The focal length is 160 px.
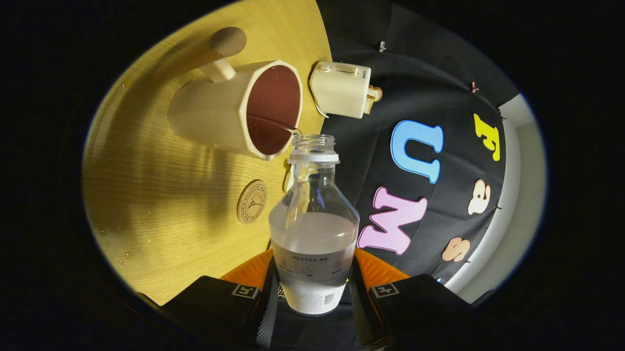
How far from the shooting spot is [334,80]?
1.038ft

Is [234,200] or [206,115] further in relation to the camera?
[234,200]

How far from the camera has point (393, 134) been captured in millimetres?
643

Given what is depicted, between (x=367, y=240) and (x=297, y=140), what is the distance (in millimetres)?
735

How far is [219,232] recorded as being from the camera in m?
0.19

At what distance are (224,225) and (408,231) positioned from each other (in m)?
0.77

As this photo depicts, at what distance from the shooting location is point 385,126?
647mm

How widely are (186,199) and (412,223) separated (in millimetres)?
823

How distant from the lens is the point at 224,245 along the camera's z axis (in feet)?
0.66

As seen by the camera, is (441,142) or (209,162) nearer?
(209,162)

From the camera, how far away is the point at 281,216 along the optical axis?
95 millimetres

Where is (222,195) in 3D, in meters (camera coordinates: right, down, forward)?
(-0.128, 0.021, 0.189)

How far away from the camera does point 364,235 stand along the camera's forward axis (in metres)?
0.69

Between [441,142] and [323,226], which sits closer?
[323,226]

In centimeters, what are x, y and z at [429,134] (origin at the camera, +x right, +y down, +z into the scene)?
(55.2, -26.5, 61.1)

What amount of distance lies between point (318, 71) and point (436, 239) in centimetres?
99.1

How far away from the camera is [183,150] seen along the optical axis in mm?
118
